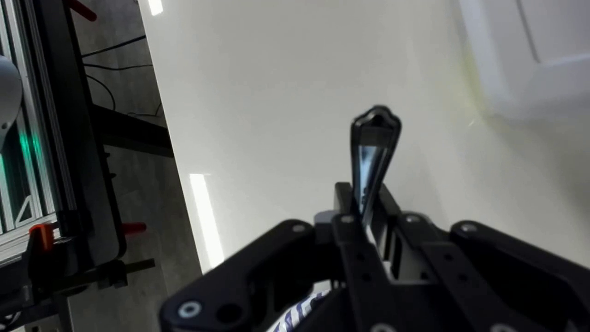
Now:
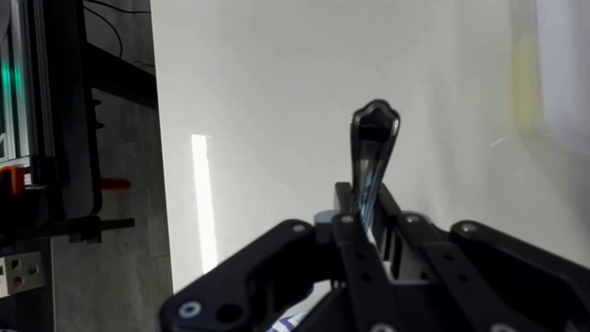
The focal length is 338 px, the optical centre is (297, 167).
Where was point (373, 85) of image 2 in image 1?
[350, 96]
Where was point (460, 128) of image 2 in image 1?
[434, 120]
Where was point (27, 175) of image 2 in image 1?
[56, 230]
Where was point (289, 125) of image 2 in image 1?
[289, 142]
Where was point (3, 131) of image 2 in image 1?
[29, 193]
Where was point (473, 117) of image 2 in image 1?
[442, 109]
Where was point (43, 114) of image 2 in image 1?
[62, 172]
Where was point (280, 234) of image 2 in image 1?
on the gripper
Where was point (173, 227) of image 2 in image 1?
[201, 249]
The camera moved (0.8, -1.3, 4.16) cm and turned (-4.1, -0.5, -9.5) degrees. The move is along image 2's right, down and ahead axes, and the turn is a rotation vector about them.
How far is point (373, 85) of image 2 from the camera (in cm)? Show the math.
Match in image 1: (350, 96)
Lens distortion: small
Without the rotation = (350, 96) rotated by (4.1, 0.5, 9.5) degrees = (367, 81)
Shift in x = 367 - 373 = -6 px, too small to triangulate
Depth ≈ 27.4 cm
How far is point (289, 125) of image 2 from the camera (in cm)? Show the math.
Match in image 1: (289, 142)
Lens distortion: small
Without the rotation = (289, 142) rotated by (4.1, 0.5, 9.5) degrees = (298, 117)
Shift in x = 298 - 289 = 9 px, too small to triangulate
Depth ≈ 28.9 cm
